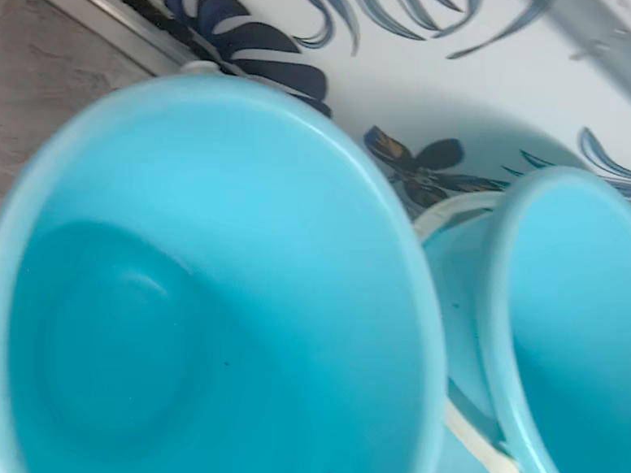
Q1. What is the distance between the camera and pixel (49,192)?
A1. 7.3 inches

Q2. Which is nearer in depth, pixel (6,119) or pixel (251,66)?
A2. Pixel (6,119)

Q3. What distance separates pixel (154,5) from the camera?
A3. 17.4 inches

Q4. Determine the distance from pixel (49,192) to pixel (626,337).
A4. 15.9 inches

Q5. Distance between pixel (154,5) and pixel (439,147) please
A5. 10.4 inches

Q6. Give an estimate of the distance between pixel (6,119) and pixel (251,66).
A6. 8.3 inches

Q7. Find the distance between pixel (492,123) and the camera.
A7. 17.3 inches

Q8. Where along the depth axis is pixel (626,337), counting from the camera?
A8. 17.2 inches

